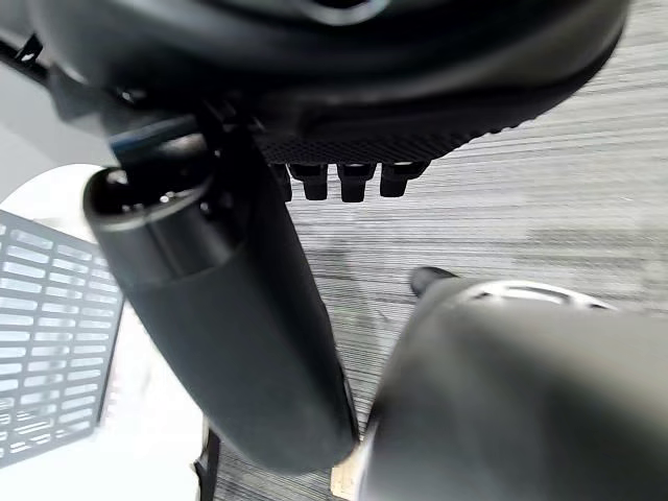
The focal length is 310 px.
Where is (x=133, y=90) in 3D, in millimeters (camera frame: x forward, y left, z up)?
(54, 34, 29)

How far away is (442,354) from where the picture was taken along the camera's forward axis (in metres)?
0.130

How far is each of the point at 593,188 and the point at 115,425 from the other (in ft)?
2.728

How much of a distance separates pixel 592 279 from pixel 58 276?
765 millimetres

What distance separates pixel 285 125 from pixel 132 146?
0.091 feet

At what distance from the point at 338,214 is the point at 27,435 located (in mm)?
641

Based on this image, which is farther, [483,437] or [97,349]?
[97,349]

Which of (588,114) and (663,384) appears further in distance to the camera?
(588,114)

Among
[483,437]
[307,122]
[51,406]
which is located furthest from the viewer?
[51,406]

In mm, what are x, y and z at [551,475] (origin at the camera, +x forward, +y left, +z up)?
(80, -56, -55)

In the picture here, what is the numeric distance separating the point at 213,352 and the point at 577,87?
0.092 meters

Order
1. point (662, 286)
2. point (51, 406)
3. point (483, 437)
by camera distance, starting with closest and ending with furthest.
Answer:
point (483, 437) → point (51, 406) → point (662, 286)

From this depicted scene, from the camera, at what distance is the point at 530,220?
23.12 inches

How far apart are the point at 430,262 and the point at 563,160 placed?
306 millimetres

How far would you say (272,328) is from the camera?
0.202 feet

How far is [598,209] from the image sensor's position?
553 mm

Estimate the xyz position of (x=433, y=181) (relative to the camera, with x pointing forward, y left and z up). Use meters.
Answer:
(0.687, -0.220, 0.175)

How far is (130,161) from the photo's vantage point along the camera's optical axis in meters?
0.053

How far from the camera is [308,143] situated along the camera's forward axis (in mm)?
74

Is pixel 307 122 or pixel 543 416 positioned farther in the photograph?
pixel 543 416

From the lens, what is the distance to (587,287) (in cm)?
53.7

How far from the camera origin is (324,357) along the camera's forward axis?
7.3cm

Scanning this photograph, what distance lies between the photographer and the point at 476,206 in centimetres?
63.3
